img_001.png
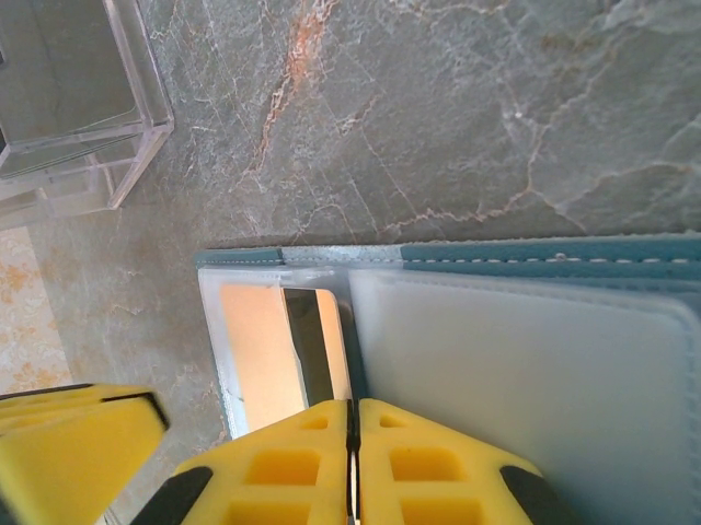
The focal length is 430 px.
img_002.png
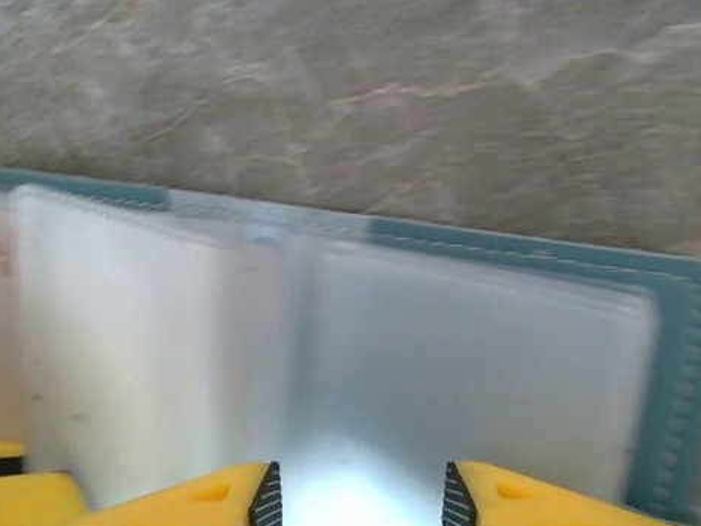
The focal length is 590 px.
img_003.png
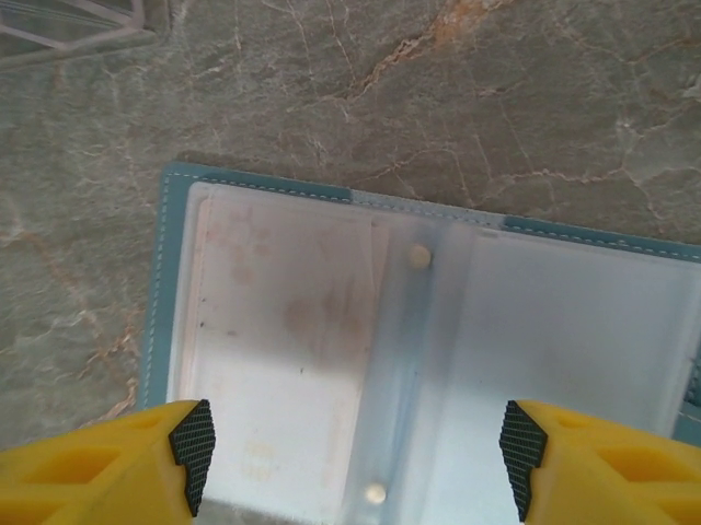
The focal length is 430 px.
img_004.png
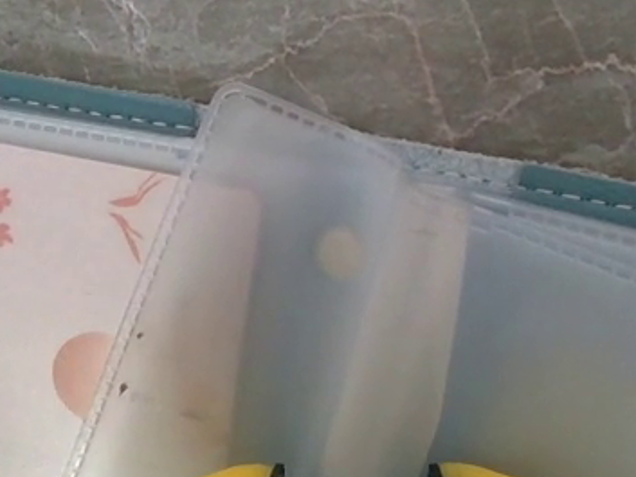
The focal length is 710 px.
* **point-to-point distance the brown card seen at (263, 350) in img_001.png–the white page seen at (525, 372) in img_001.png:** 82 mm.
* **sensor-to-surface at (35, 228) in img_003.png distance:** 143 mm.
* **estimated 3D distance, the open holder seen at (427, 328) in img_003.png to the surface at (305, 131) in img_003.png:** 67 mm.
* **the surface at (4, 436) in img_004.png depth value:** 101 mm.
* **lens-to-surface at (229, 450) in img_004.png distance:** 93 mm.
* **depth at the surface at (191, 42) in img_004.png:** 95 mm.
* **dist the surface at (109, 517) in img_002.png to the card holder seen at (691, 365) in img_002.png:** 89 mm.
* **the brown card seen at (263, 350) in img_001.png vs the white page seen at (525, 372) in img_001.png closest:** The white page.
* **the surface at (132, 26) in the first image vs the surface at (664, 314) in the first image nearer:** The surface at (664, 314) in the first image.
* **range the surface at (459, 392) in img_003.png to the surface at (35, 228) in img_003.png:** 147 mm.
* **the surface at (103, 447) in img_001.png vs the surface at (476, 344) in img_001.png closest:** The surface at (476, 344) in img_001.png.
